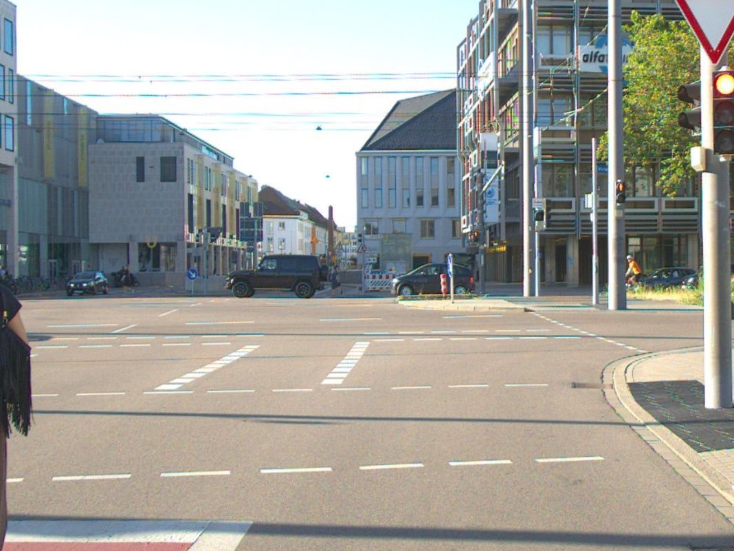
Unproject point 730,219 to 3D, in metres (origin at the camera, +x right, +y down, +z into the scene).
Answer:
(21.97, -3.24, 65.46)

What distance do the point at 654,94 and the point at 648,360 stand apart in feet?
142

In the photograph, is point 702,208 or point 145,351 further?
point 702,208

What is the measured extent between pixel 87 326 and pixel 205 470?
1776 cm

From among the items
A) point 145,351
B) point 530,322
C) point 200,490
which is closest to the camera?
point 200,490

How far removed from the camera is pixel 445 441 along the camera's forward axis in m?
9.24

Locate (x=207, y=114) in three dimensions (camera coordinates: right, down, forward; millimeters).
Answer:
(-4775, -4636, 34212)

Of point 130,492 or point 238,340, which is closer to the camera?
point 130,492

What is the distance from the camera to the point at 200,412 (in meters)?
11.1

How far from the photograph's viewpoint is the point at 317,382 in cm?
1360

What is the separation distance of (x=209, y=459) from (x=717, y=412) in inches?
198

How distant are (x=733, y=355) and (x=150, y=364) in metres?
8.65

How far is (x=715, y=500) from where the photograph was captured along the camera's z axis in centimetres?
697

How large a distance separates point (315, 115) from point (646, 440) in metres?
26.1

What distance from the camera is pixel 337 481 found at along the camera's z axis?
25.5ft

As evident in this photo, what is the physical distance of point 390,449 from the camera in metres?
8.99

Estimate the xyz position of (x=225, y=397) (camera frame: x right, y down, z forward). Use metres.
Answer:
(-1.52, 1.26, 12.28)

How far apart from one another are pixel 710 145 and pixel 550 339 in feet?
141

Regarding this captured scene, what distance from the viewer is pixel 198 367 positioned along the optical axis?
15780 millimetres

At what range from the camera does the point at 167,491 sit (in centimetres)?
738

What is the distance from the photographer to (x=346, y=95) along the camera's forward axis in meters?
37.1

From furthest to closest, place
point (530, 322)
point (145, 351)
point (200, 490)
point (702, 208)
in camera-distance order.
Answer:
point (702, 208) → point (530, 322) → point (145, 351) → point (200, 490)

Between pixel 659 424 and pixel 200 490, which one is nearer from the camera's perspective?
pixel 200 490
